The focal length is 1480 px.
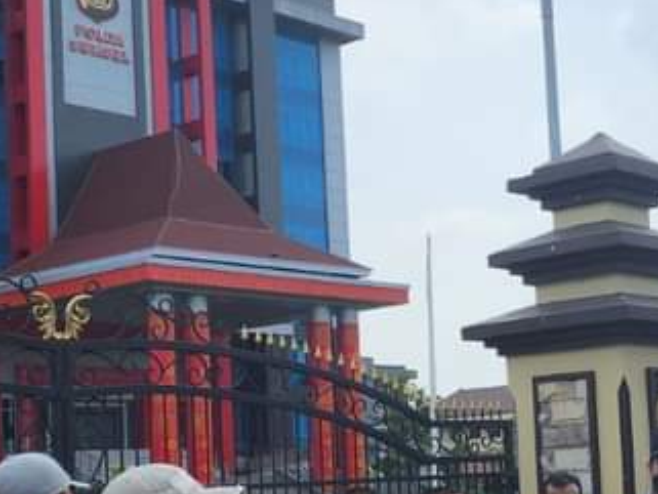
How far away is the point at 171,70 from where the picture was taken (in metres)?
47.8

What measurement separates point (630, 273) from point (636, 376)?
68 centimetres

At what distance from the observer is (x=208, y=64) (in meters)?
47.1

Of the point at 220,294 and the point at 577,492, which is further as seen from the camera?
the point at 220,294

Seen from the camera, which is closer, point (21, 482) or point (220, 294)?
point (21, 482)

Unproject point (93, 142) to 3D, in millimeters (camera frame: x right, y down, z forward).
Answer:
(-6454, -2866, 42909)

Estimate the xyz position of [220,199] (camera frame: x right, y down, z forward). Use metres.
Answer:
(-2.75, -1.20, 39.38)

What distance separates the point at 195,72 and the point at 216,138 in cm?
228

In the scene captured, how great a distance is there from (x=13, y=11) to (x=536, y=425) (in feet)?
118

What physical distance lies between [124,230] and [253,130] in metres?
12.4

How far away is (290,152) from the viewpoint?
53580 millimetres

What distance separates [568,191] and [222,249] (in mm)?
25920

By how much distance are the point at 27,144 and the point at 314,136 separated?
602 inches

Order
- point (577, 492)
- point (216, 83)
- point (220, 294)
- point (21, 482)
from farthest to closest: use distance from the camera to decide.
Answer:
1. point (216, 83)
2. point (220, 294)
3. point (577, 492)
4. point (21, 482)

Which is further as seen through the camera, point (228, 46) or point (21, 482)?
point (228, 46)

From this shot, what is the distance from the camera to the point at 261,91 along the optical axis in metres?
49.7

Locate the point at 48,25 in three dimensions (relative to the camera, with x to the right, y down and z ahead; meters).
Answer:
(-7.48, -5.95, 42.15)

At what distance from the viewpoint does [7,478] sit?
375 cm

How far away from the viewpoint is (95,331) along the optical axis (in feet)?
116

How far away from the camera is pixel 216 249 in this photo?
34767 mm

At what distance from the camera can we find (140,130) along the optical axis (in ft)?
145

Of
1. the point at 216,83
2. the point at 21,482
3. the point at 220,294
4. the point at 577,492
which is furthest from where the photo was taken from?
the point at 216,83

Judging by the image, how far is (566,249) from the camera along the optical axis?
8.96 metres
